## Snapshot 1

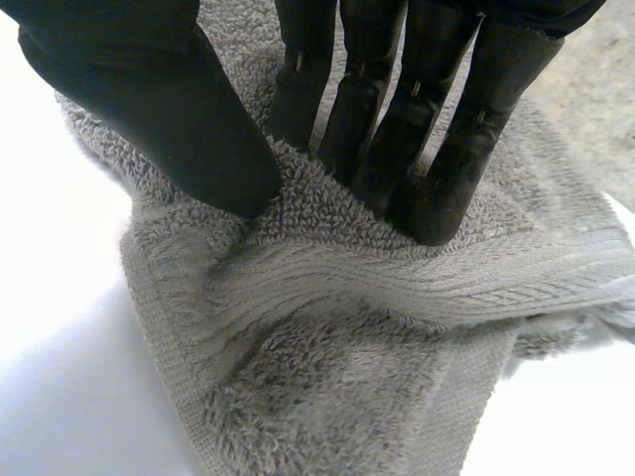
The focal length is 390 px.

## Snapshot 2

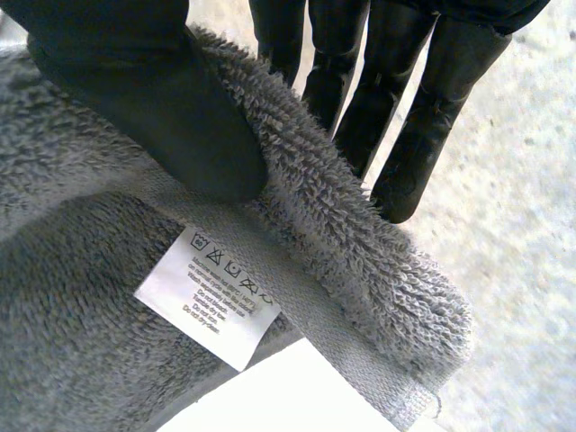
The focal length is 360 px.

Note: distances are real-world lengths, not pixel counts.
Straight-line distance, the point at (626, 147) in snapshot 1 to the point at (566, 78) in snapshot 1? 132 mm.
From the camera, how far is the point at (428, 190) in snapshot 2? 548 mm.
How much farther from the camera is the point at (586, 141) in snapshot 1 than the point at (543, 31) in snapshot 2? 84 mm.
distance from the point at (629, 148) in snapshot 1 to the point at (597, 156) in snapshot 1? 37 mm.
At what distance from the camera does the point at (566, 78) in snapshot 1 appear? 582 mm.
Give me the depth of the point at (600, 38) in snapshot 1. 546 mm.
